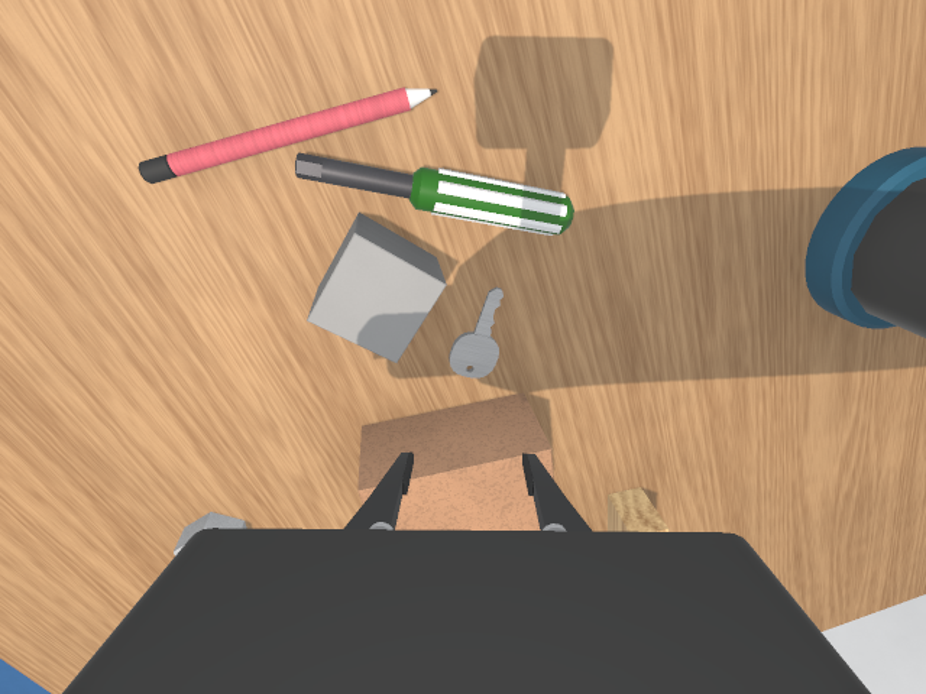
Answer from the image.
Sighting down the gripper, is the spot at (507, 151) within 4 cm of that line? (yes/no) -> no
Robot: what's my move to the cube at (376, 289) in my own frame, on all axes? -> left: 3.5 cm, up: 4.5 cm, forward: 4.8 cm
how much to move the arm left or right and up or down so it lines up with the screwdriver -> left: 0.7 cm, up: 8.0 cm
Which of the two, the block at (633, 513) or the key, is closer to the fingers of the gripper? -> the key
